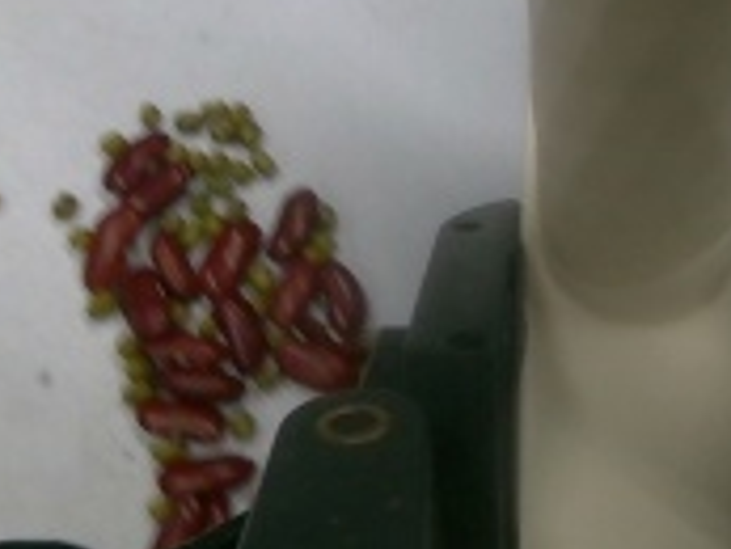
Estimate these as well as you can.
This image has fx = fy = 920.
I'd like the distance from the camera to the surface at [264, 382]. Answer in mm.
173 millimeters

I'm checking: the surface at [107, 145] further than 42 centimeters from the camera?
no

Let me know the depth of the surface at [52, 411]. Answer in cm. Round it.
17 centimeters

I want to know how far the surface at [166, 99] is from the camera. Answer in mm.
198 millimeters

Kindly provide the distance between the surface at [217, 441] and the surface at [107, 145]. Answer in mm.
64 millimeters

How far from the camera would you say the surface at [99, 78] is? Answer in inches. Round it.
8 inches

